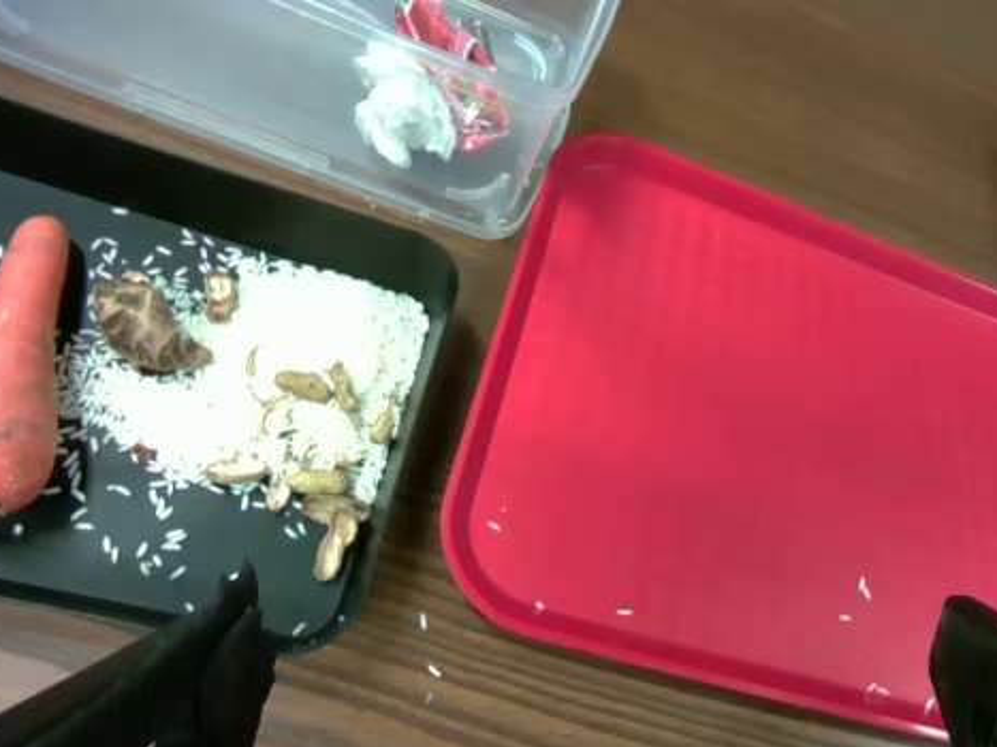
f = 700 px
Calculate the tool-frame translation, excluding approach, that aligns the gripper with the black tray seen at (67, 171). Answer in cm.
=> Left by 23.6 centimetres and up by 2.4 centimetres.
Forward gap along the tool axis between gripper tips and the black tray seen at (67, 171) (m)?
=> Approximately 0.243 metres.
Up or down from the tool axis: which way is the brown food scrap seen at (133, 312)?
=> Down.
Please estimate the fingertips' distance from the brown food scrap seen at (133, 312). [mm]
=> Approximately 263 millimetres.
